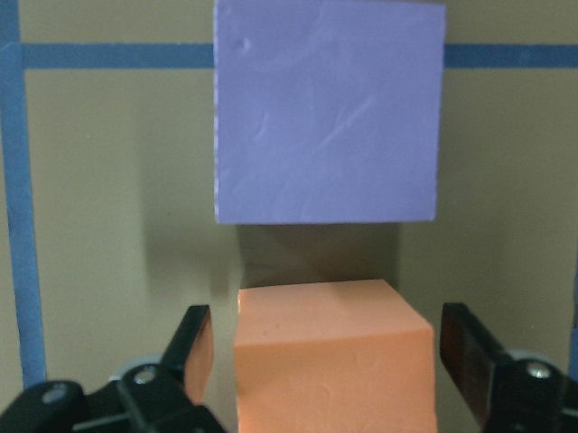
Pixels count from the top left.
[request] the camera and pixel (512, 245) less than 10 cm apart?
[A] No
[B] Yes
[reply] A
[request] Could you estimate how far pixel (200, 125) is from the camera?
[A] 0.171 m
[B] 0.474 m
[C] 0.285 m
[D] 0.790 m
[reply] A
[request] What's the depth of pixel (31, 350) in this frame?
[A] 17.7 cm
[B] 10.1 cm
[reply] A
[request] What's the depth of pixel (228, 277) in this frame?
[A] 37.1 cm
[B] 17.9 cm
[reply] B
